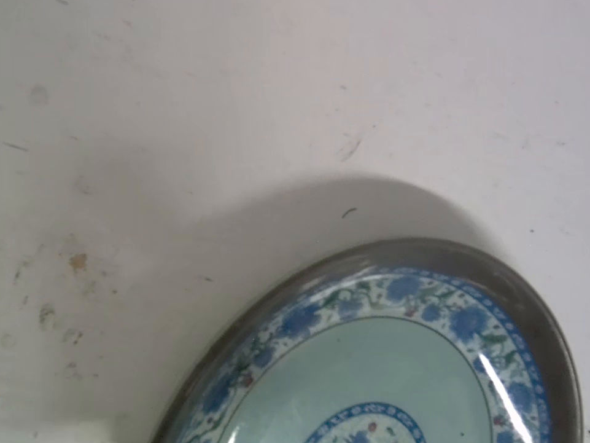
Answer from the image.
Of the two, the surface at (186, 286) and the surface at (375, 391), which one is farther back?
the surface at (375, 391)
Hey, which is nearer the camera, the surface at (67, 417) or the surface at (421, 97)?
the surface at (67, 417)
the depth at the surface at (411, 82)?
~0.131 metres
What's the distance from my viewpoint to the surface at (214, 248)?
~0.110 metres
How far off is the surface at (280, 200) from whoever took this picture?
~0.117 metres
